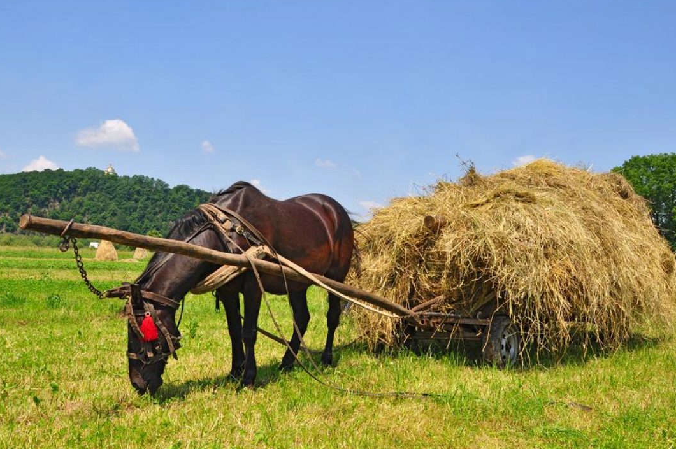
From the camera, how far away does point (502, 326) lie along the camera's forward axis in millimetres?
5998

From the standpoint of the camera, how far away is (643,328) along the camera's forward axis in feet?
26.0

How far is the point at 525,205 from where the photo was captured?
5989 millimetres

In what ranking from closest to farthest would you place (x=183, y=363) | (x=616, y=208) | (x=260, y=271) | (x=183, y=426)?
(x=183, y=426), (x=260, y=271), (x=183, y=363), (x=616, y=208)

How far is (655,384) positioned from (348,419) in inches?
131

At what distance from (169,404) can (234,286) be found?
3.79ft

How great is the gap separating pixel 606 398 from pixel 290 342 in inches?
144

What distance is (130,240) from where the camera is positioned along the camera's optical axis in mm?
3646

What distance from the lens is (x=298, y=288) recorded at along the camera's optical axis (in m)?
5.85

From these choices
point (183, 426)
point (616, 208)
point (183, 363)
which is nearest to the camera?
point (183, 426)

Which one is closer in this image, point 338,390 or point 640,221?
point 338,390

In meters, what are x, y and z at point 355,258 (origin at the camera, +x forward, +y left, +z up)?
(7.07, -0.23, -0.45)

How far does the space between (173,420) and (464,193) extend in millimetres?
4427

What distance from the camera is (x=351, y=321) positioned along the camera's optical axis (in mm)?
7191

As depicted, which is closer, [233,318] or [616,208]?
[233,318]

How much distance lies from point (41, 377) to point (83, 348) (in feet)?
5.33

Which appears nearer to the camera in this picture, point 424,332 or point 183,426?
point 183,426

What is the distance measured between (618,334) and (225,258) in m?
5.07

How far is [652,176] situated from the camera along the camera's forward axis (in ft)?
164

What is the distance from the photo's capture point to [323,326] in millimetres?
9877

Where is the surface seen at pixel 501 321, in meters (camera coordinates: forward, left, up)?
(6.01, -1.84, -1.09)

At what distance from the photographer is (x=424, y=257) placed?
248 inches

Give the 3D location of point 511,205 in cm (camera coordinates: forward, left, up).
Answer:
(599, -195, 21)
